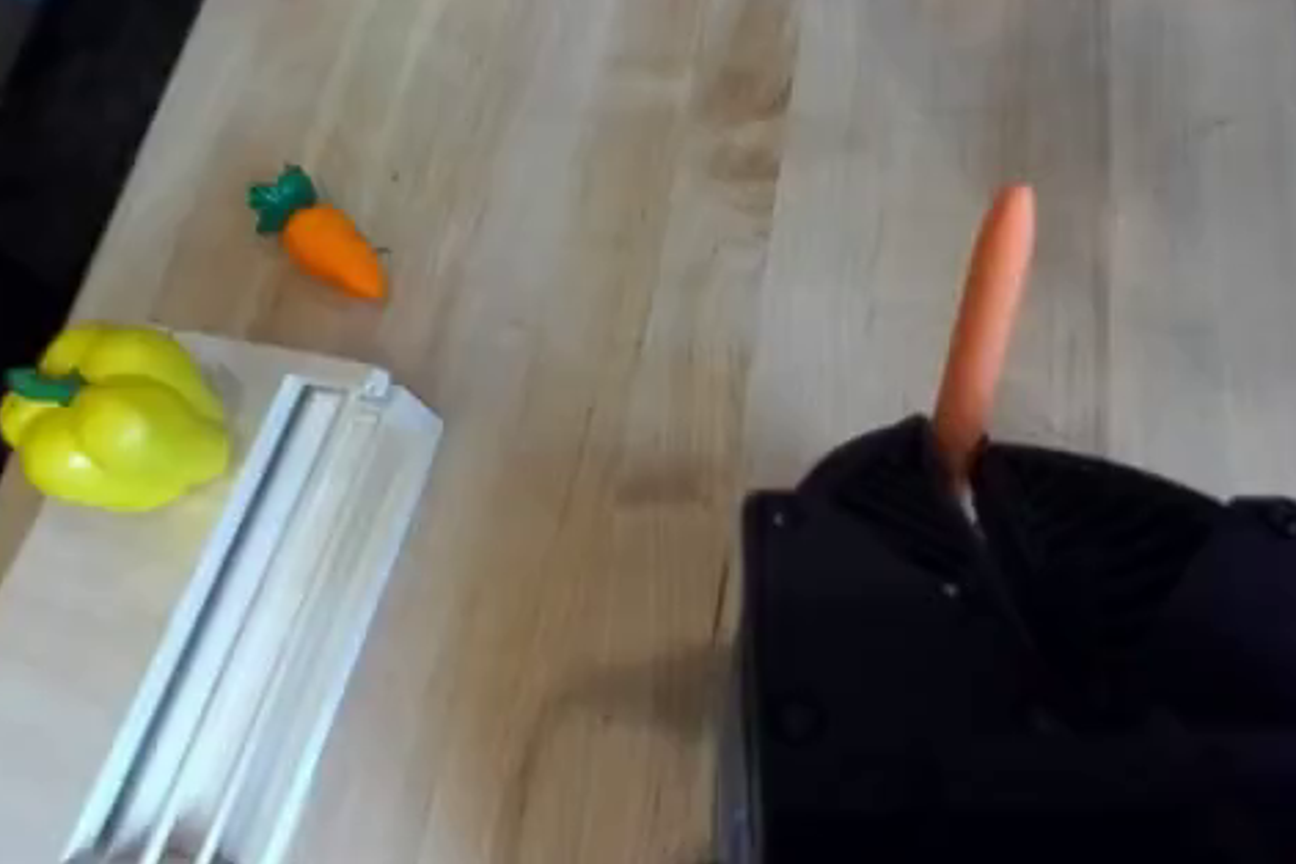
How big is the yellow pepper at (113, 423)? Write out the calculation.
Actual span ≈ 6.3 cm
Edges: (60, 334), (162, 504)
Span in pixels = √((162 - 60)² + (504 - 334)²) = 198 px
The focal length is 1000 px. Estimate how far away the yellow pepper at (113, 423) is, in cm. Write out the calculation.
Distance from the camera = focal length · actual span / span in pixels = 1000 · 6.3 / 198 = 31.8 cm
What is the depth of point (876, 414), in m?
0.392
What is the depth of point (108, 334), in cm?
32.3
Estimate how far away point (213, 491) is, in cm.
35.0
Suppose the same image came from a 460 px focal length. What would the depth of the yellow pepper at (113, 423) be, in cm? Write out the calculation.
Distance from the camera = focal length · actual span / span in pixels = 460 · 6.3 / 198 = 14.6 cm
